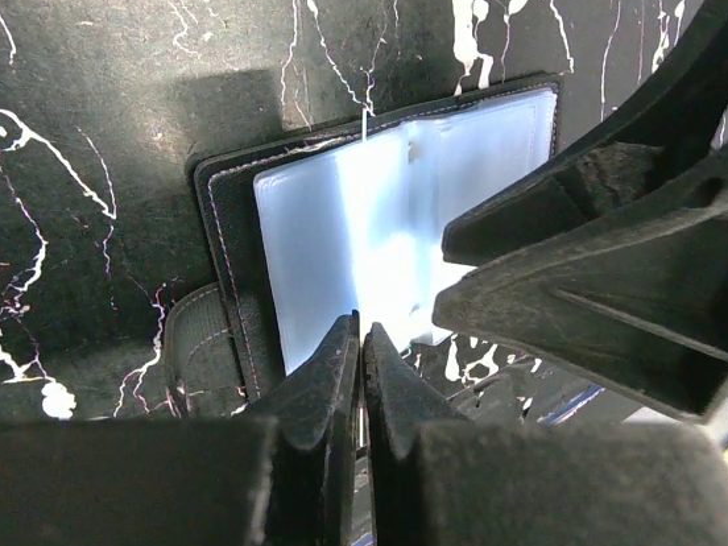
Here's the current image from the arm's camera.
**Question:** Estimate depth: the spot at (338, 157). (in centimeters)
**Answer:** 17.3 centimeters

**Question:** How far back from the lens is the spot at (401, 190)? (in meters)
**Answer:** 0.192 meters

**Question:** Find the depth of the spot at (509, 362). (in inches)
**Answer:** 11.6 inches

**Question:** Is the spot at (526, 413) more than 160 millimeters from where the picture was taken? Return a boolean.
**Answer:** true

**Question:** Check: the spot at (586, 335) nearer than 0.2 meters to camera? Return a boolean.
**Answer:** true

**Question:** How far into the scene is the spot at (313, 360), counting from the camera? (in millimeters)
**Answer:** 107 millimeters

